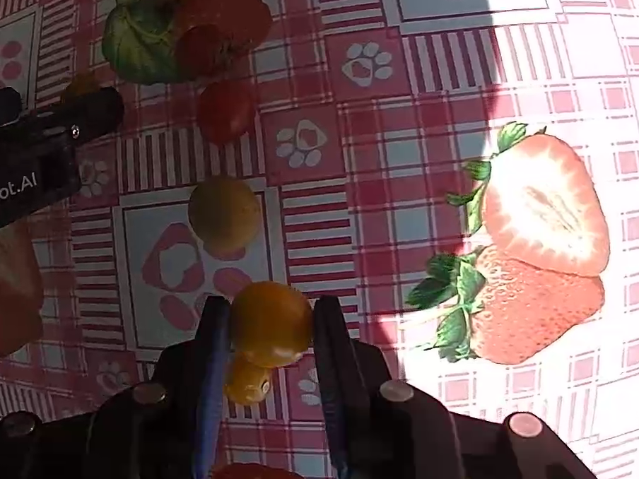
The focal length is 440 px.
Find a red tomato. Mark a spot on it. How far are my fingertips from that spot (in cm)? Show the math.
Where the fingertips would meet: pixel (273, 320), depth: about 12.9 cm
Red tomato: pixel (223, 102), depth: about 15.5 cm
Ahead = object depth - fingertip depth = 15.5 - 12.9 = 2.6 cm
Right of the fingertips: about -1.8 cm
Down from the fingertips: about -7.2 cm
Distance = sqrt(ahead^2 + right^2 + down^2) = sqrt(2.6^2 + (-1.8)^2 + (-7.2)^2) = 7.9 cm
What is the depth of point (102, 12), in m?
0.193
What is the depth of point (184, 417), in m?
0.069
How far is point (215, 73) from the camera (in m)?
0.164
